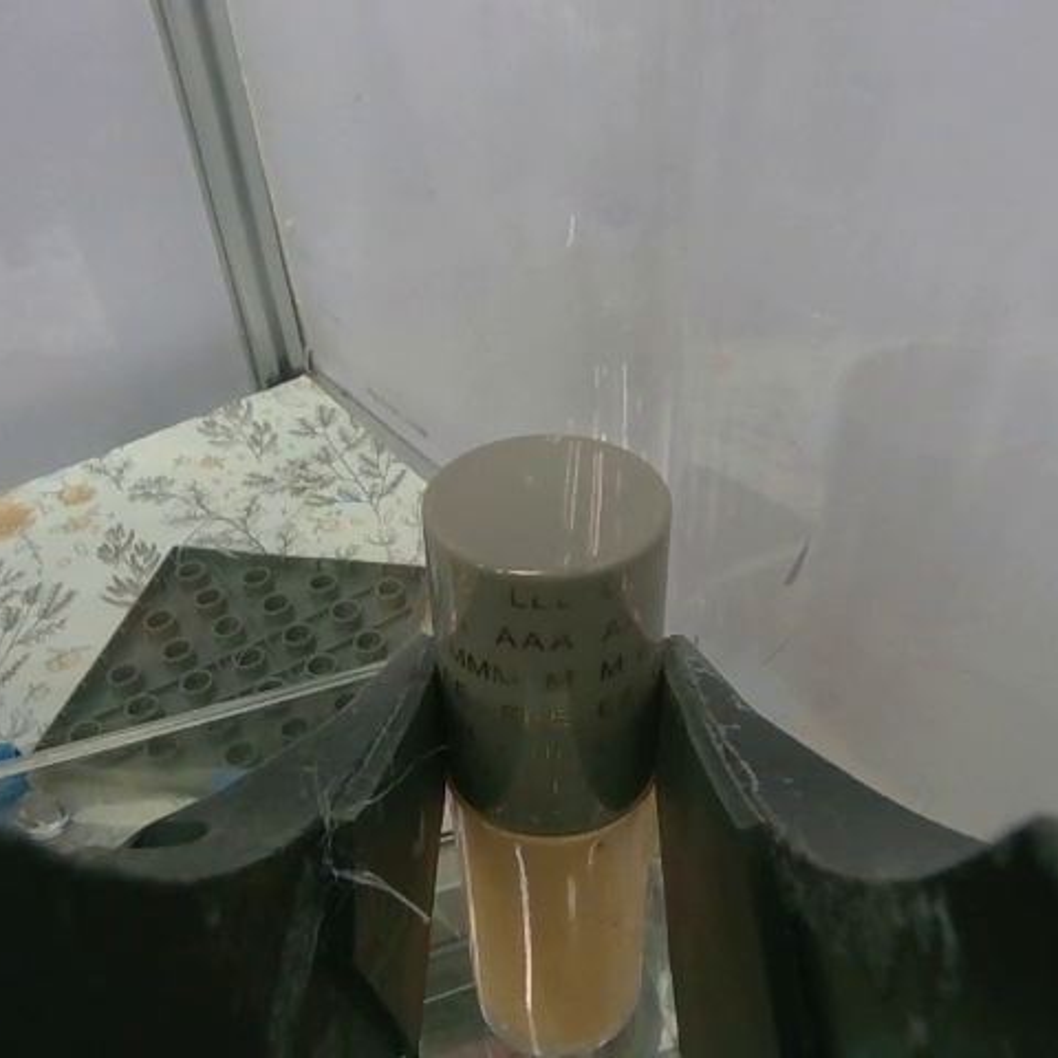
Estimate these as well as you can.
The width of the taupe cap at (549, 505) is three centimetres.
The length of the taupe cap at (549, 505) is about five centimetres.
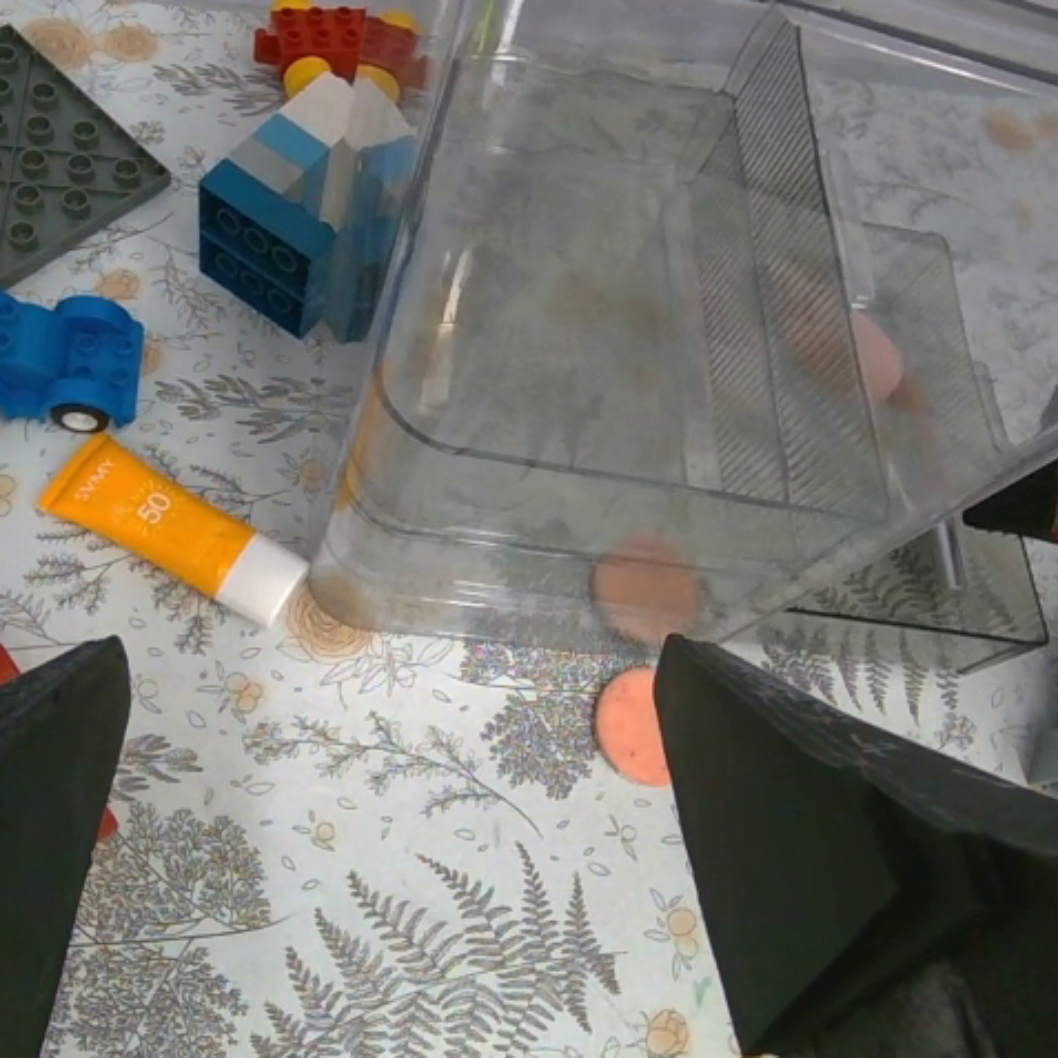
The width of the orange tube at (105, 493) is three centimetres.
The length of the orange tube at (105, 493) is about eleven centimetres.
